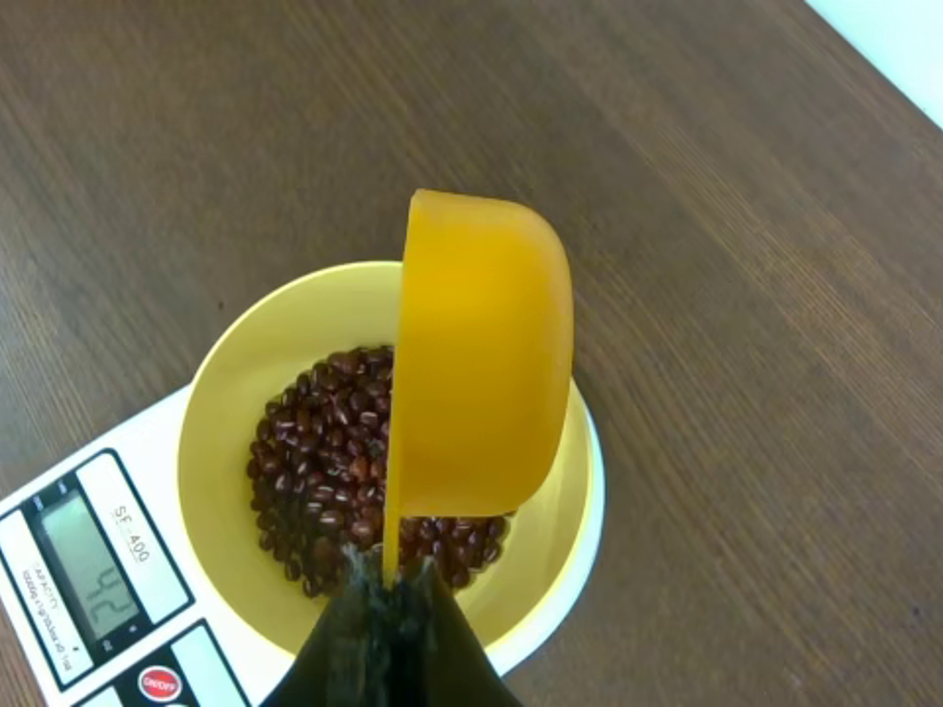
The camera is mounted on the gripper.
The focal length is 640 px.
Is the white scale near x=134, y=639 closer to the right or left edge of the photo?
Left
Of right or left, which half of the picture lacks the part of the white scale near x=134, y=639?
Right
